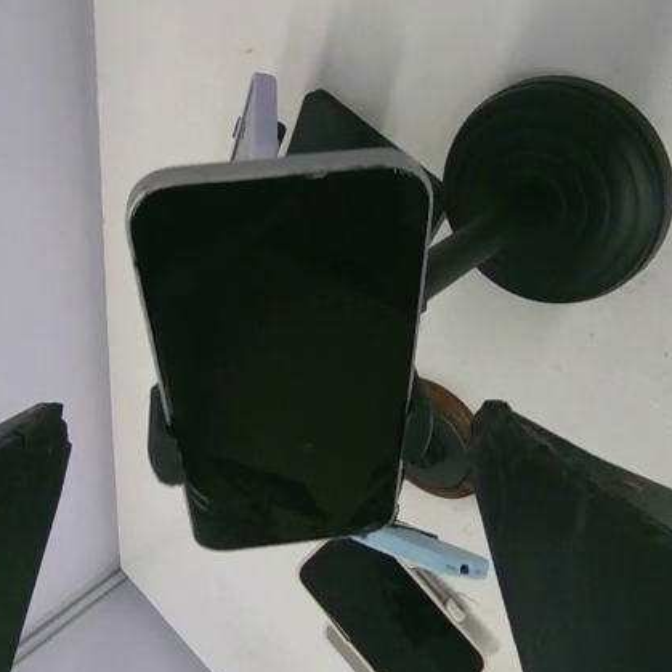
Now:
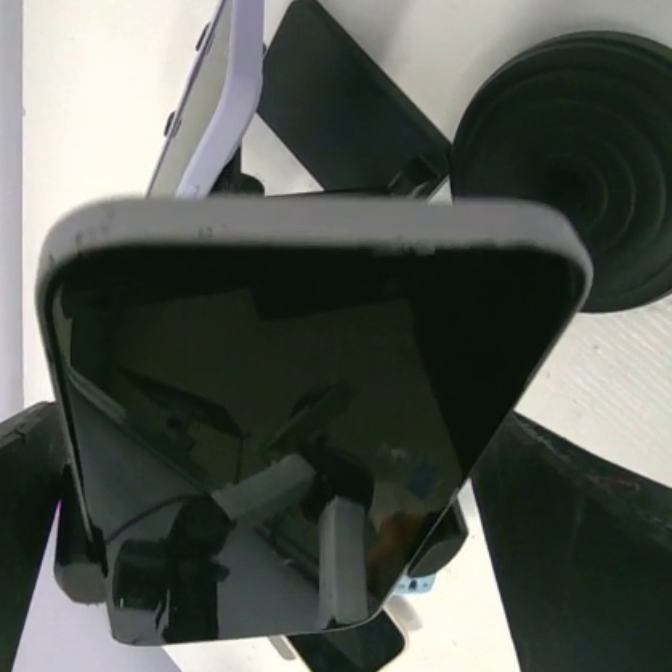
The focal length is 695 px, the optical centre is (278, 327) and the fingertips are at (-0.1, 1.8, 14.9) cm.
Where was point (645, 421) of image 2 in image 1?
[646, 393]
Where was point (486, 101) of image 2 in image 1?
[461, 141]
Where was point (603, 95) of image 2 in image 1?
[548, 123]
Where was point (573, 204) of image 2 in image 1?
[540, 211]
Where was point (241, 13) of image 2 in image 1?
[260, 100]
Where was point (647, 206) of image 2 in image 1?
[596, 205]
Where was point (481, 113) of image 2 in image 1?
[459, 151]
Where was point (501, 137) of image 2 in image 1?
[477, 167]
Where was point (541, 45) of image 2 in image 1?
[497, 93]
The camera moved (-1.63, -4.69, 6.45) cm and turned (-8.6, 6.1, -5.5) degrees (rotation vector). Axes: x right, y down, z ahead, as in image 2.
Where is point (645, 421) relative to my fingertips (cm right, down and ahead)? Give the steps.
In image 1: (646, 393)
Lens distortion: small
Without the rotation = (646, 393) rotated by (8.6, -6.1, 5.5) degrees = (551, 318)
Parallax in y = 318 − 421 = -103 px
Pixels from centre = 318 − 327 = -9 px
Depth = (focal length × move down − pixels from centre × move ahead) ÷ parallax = (695 × (-4.69) − (-9) × 6.45) ÷ (-103) = (-3259.55 − (-58.05)) ÷ (-103) = -3201.5 ÷ (-103) = 31.1 cm
Right of the camera ≈ 16.6 cm
Down from the camera ≈ 4.2 cm
From the fingertips = (right, down, depth) − fingertips = (16.6, 4.2, 31.1) − (-0.1, 1.8, 14.9) = (16.7, 2.4, 16.2) cm
If I closed now, would that point be between the fingertips? no
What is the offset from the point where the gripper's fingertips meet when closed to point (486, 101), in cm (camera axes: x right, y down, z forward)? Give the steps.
In image 1: (461, 141)
Lens distortion: small
Without the rotation = (461, 141) rotated by (8.6, -6.1, 5.5) degrees = (413, 46)
Parallax in x = 413 − 486 = -73 px
Pixels from centre = 413 − 278 = 135 px
Depth = (focal length × move right − pixels from centre × move ahead) ÷ parallax = (695 × (-1.63) − 135 × 6.45) ÷ (-73) = (-1132.85 − 870.75) ÷ (-73) = -2003.6 ÷ (-73) = 27.4 cm
Right of the camera = (x − centre x) × depth ÷ focal length = (486 − 278) × 27.4 ÷ 695 = 8.2 cm
Down from the camera = (y − centre y) × depth ÷ focal length = (101 − 327) × 27.4 ÷ 695 = -8.9 cm
From the fingertips = (right, down, depth) − fingertips = (8.2, -8.9, 27.4) − (-0.1, 1.8, 14.9) = (8.3, -10.7, 12.5) cm
If I closed now, would that point be between the fingertips? no
